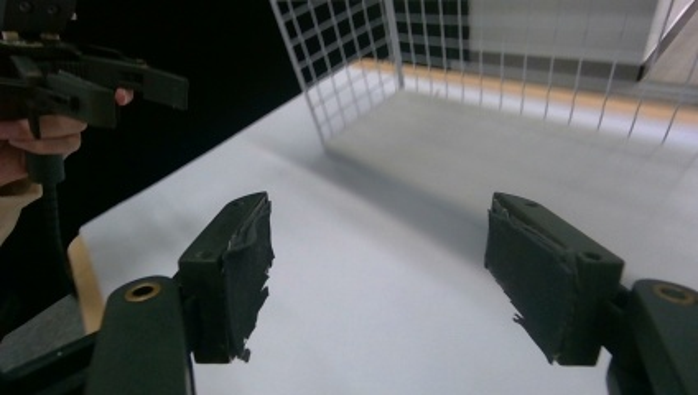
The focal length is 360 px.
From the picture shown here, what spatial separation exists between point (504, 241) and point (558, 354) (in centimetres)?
2.8

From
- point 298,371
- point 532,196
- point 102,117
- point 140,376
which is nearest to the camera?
point 140,376

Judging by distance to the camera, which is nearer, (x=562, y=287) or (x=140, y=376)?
(x=140, y=376)

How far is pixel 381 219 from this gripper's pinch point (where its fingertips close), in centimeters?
23.7

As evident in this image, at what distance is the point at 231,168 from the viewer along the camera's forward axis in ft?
1.581

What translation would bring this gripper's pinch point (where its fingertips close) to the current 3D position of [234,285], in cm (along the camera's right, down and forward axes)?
(-3.2, 1.1, -4.0)

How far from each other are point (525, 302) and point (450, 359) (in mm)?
182

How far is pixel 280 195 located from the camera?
0.416 metres

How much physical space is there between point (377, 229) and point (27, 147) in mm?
301

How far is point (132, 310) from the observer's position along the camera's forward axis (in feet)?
0.195

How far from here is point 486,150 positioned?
0.382m

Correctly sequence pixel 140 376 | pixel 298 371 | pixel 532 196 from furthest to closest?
pixel 532 196
pixel 298 371
pixel 140 376

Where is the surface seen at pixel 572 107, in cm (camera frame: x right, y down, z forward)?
(24.2, -9.7, 38.4)

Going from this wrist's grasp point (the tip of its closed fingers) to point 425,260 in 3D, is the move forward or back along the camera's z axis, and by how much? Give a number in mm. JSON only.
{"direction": "forward", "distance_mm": 189}

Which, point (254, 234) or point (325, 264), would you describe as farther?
point (325, 264)

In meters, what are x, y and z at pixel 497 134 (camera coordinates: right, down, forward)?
(0.166, -0.070, 0.396)

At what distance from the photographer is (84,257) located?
0.422 metres

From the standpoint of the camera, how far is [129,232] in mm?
434

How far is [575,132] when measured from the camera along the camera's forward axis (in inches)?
14.34

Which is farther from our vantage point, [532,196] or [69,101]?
[532,196]

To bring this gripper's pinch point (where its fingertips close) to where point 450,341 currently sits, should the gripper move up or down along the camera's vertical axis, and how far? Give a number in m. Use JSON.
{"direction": "down", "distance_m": 0.094}

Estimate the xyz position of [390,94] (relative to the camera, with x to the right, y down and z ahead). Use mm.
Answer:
(62, -148, 518)

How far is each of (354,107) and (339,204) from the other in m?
0.196

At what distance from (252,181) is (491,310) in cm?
31.1

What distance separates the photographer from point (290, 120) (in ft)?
1.762

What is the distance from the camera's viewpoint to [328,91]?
581mm

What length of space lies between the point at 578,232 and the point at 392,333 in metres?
0.210
